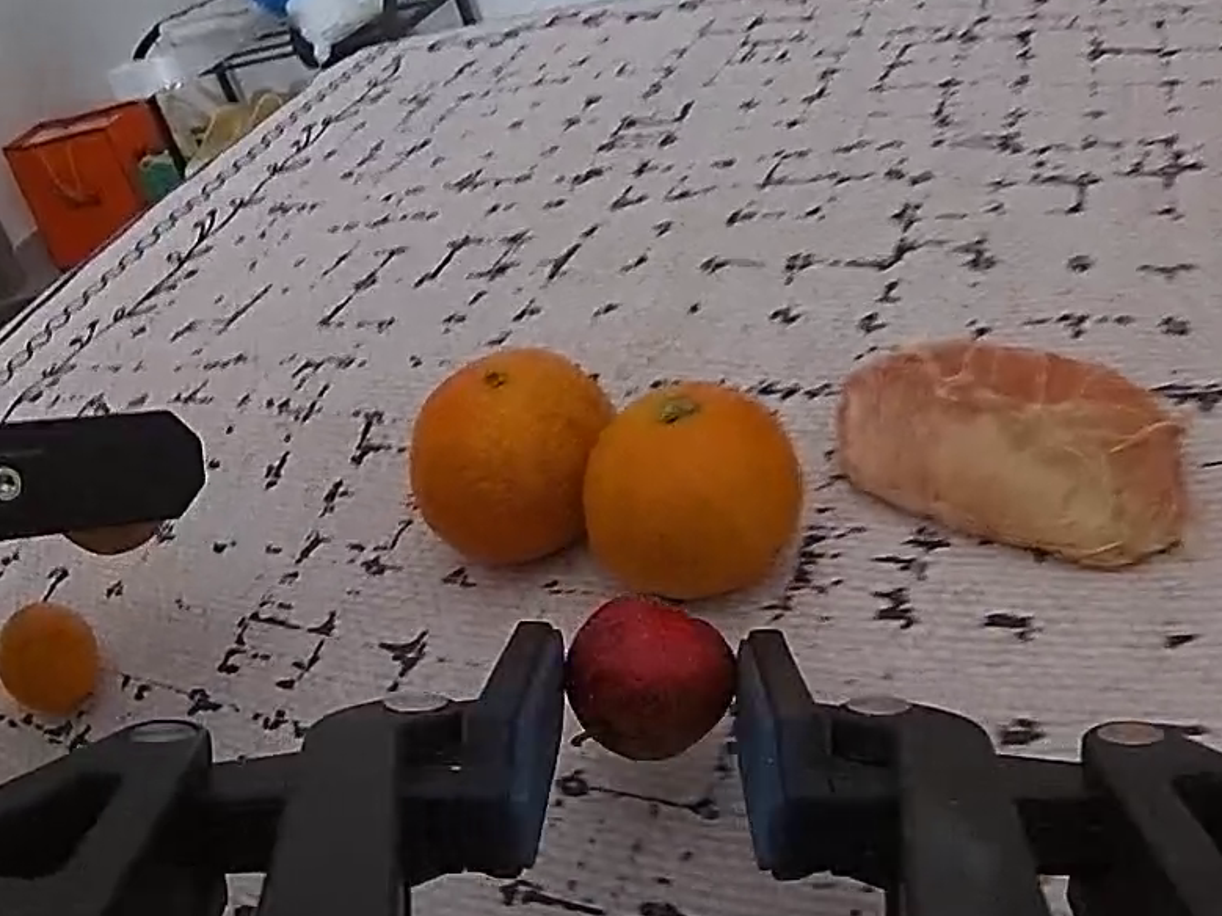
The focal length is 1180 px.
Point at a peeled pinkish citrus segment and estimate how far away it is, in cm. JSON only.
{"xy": [1012, 444], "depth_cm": 19.6}
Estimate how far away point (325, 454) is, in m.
0.271
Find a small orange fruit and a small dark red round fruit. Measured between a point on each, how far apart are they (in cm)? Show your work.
Small orange fruit: pixel (698, 487), depth ≈ 19.3 cm
Small dark red round fruit: pixel (645, 670), depth ≈ 12.6 cm
Gap in the image plane ≈ 1.6 cm
Depth gap = 19.3 − 12.6 = 6.7 cm
Total distance = √(gap in the image plane² + depth gap²) = √(1.6² + 6.7²) = 6.9 cm
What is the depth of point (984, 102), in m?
0.331
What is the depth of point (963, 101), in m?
0.335
